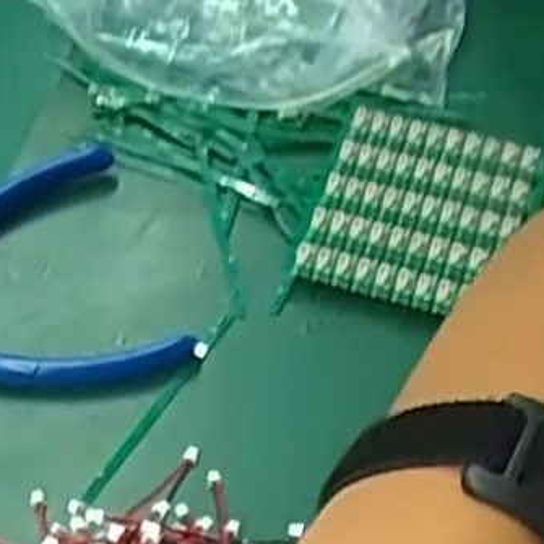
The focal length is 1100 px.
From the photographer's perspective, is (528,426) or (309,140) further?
(309,140)

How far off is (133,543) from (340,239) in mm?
146

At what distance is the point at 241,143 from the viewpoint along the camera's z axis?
44.4 cm

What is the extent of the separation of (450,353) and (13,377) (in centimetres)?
15.2

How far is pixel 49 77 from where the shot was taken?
0.50 m

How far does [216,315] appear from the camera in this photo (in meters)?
0.41

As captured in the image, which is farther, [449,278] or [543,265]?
[449,278]

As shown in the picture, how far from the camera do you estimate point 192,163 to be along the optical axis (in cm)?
44.8

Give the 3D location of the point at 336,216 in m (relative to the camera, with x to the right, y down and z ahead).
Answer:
(0.024, -0.020, 0.415)

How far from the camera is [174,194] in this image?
17.45 inches

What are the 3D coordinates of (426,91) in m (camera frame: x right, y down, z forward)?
(0.064, -0.075, 0.468)

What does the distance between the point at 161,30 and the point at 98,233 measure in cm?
10.1

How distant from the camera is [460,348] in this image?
0.33 meters

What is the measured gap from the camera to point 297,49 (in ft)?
1.51

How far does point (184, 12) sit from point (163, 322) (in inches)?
5.97

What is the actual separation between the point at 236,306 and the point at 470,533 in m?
0.20

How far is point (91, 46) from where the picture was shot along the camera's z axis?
0.46m

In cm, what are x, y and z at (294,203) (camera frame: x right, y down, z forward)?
(0.9, -2.7, 43.7)

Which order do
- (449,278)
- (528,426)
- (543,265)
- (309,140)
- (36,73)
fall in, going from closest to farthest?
(528,426), (543,265), (449,278), (309,140), (36,73)

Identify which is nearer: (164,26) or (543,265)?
(543,265)

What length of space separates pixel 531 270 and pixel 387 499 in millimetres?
106

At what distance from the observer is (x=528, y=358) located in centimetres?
32.4

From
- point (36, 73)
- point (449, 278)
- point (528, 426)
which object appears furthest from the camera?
point (36, 73)
